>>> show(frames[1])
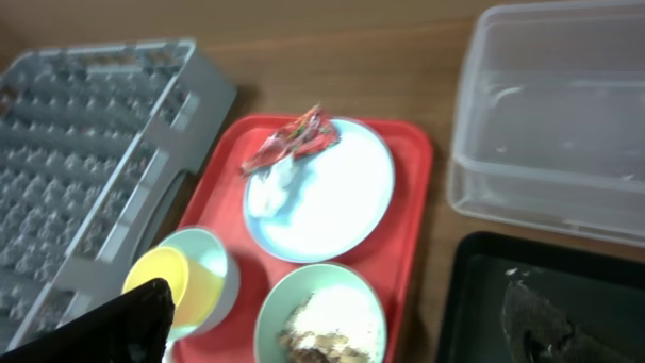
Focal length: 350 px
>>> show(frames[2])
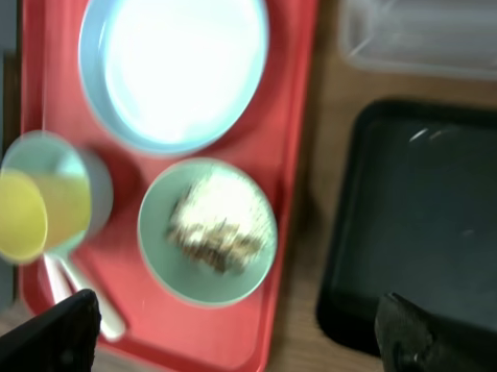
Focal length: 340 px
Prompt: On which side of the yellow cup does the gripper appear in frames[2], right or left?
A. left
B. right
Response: B

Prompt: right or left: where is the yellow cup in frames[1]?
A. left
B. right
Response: A

